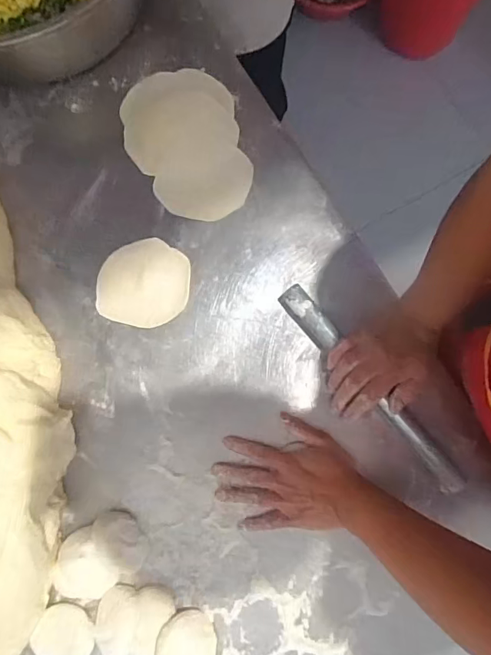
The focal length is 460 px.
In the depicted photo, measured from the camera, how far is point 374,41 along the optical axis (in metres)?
1.555

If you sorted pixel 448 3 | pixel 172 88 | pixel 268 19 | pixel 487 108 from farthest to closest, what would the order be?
pixel 487 108
pixel 448 3
pixel 268 19
pixel 172 88

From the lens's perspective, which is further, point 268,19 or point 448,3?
point 448,3

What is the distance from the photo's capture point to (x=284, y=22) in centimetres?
109.1

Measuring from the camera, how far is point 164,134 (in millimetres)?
600

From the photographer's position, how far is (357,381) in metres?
0.507

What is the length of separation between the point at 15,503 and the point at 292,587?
310mm

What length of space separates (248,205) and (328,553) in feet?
1.409

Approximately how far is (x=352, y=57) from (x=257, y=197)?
1.316 meters

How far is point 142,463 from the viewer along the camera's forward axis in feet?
1.762

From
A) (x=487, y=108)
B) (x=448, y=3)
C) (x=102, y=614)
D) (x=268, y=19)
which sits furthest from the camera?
(x=487, y=108)

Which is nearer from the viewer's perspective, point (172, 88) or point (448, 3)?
point (172, 88)

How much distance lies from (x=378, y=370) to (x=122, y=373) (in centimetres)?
30.2

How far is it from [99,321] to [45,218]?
16.0 cm

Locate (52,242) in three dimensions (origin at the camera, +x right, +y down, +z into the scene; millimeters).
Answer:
(-249, -109, 586)

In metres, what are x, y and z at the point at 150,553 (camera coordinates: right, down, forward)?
(-0.106, 0.253, 0.510)

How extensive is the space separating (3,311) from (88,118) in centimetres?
30.4

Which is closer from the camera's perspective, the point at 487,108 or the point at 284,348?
the point at 284,348

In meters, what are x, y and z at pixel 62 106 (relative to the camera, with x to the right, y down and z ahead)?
(-0.253, -0.305, 0.629)

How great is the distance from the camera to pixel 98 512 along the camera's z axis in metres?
0.524

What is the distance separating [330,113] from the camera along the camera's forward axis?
67.23 inches

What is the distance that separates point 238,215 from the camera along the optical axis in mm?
591

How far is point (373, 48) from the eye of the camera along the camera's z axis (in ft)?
5.143
